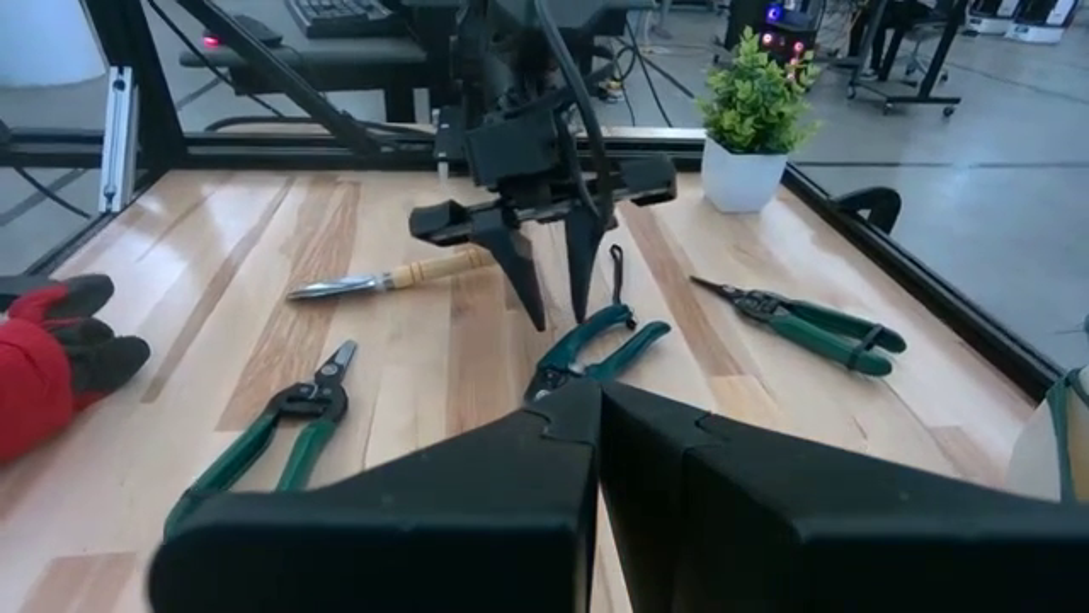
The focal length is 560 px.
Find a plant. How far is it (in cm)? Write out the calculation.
Location: (754, 109)
Edges: (709, 77), (802, 114)
Size in the image = sqrt((802 - 709)^2 + (114 - 77)^2) = 100 px
True size ≈ 9.8 cm
Distance = focal length * true size / size in the image = 560 * 9.8 / 100 = 54.9 cm
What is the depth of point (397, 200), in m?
0.58
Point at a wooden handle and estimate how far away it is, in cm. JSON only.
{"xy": [414, 273], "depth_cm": 44.7}
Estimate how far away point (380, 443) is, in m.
0.32
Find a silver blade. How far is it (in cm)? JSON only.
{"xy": [353, 283], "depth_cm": 43.3}
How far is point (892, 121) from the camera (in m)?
3.79
